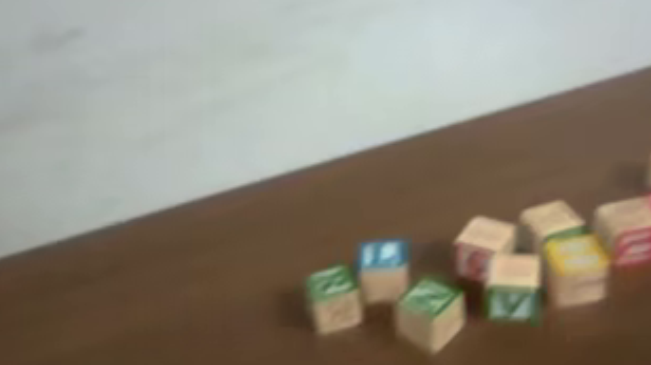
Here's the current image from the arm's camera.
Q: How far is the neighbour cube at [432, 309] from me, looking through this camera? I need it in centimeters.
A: 41.8 centimeters
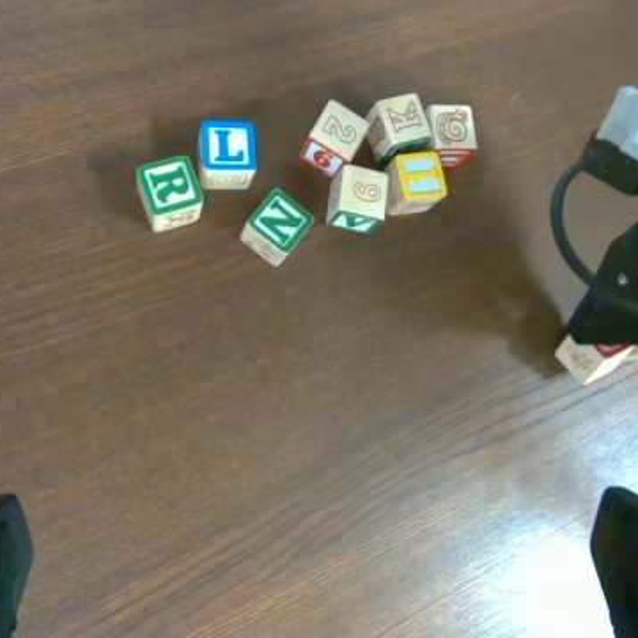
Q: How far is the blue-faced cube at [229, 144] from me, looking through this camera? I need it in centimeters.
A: 33.3 centimeters
